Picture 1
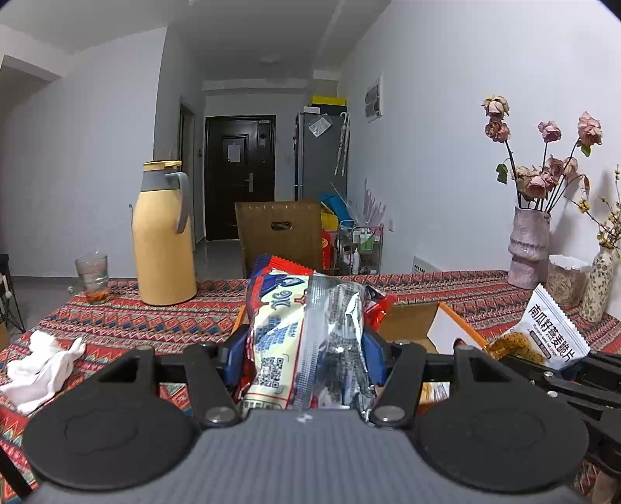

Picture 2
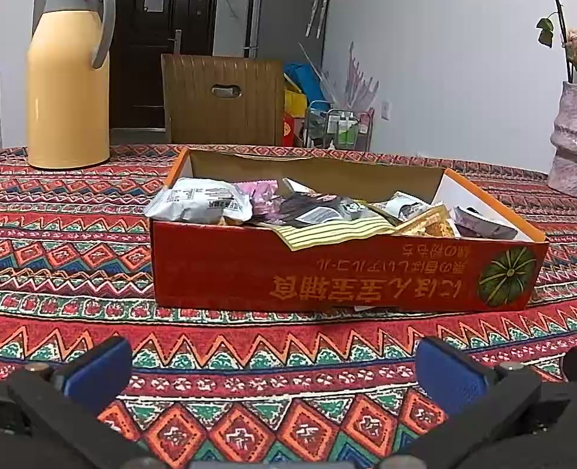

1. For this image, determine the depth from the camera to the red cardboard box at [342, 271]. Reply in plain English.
Around 0.32 meters.
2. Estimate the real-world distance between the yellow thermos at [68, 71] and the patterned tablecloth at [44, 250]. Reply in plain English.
approx 0.33 meters
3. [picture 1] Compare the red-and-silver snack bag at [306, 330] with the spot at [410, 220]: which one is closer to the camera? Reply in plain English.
The red-and-silver snack bag at [306, 330], it seems.
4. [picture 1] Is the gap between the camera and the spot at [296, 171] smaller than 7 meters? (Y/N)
Y
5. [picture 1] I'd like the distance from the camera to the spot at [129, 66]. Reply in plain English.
It's about 2.02 meters away.
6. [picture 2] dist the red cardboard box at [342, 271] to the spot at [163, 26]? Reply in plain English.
It's about 4.80 meters.
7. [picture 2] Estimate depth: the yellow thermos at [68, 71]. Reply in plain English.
0.56 meters, roughly.
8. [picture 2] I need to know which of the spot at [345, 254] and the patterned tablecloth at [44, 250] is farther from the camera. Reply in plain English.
The patterned tablecloth at [44, 250] is further away.
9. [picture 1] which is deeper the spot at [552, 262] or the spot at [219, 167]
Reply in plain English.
The spot at [219, 167] sits farther back.
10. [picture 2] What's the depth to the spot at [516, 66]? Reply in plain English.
Depth: 1.15 meters.
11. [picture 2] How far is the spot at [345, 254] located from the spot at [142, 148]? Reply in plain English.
Roughly 0.56 meters.
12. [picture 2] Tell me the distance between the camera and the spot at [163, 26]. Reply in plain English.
Roughly 4.32 meters from the viewpoint.
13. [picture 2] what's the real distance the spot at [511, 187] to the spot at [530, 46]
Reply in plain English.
Around 0.60 meters, point to point.
